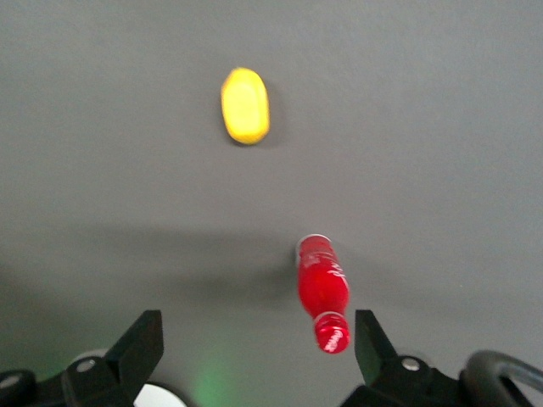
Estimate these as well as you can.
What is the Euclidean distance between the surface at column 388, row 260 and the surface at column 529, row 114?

A string stretched from the surface at column 388, row 260 to the surface at column 529, row 114 would measure 24.6 centimeters.

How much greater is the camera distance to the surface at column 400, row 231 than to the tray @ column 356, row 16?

I can't see the tray here.

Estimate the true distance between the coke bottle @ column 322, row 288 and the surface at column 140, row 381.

From the coke bottle @ column 322, row 288 to the surface at column 140, row 381 it is 19.6 centimeters.

